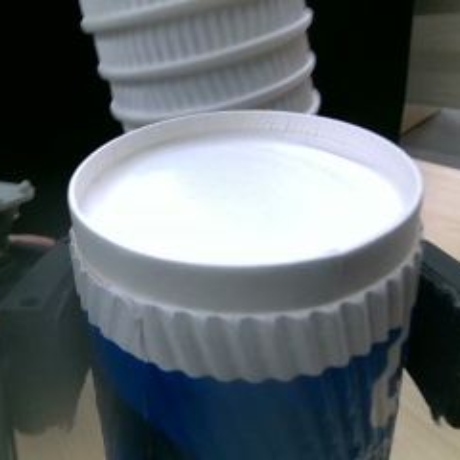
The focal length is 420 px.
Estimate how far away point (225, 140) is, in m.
0.094
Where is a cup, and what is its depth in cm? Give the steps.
Pixel: (246, 207)
Endpoints: (77, 285), (416, 285)
Span in pixels = 416 − 77 = 339 px
True span ≈ 5.6 cm
Depth = focal length × true span / span in pixels = 420 × 5.6 / 339 = 6.9 cm
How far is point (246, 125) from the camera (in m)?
0.097
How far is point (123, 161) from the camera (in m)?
0.088
